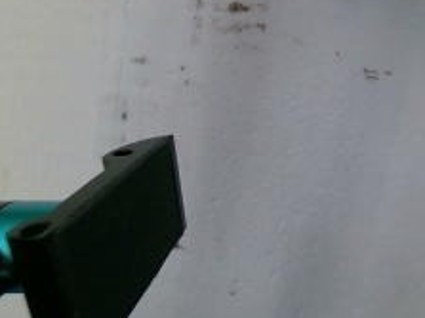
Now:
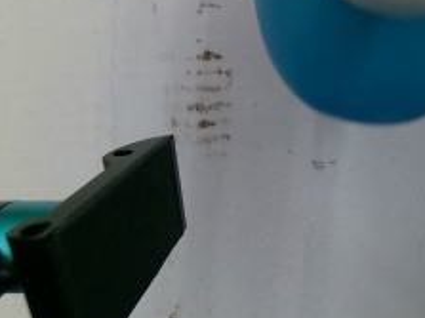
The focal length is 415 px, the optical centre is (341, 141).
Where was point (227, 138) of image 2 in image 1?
[262, 28]
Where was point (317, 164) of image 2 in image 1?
[369, 73]
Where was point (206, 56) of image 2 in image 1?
out of view
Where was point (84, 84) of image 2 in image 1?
out of view
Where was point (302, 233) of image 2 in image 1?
[340, 156]
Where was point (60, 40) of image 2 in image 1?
out of view
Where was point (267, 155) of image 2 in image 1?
[309, 54]
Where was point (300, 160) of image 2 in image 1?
[348, 66]
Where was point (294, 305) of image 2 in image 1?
[321, 245]
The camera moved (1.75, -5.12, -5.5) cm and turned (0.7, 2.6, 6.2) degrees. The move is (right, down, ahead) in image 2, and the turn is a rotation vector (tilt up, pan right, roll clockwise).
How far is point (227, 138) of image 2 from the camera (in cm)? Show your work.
Same point in image 1: (262, 28)
Lens distortion: small
With the camera's turn undone = (262, 28) rotated by (-0.7, -2.6, -6.2) degrees = (231, 43)
Shift in y = 43 − 138 = -95 px
Pixels from centre = 43 − 141 = -98 px
Depth = (focal length × move down − pixels from centre × move ahead) ÷ shift = (415 × (-5.12) − (-98) × (-5.5)) ÷ (-95) = (-2124.8 − 539) ÷ (-95) = -2663.8 ÷ (-95) = 28.0 cm
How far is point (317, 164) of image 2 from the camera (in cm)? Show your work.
Same point in image 1: (369, 73)
Lens distortion: small
With the camera's turn undone = (369, 73) rotated by (-0.7, -2.6, -6.2) degrees = (343, 77)
Shift in y = 77 − 164 = -87 px
Pixels from centre = 77 − 141 = -64 px
Depth = (focal length × move down − pixels from centre × move ahead) ÷ shift = (415 × (-5.12) − (-64) × (-5.5)) ÷ (-87) = (-2124.8 − 352) ÷ (-87) = -2476.8 ÷ (-87) = 28.5 cm
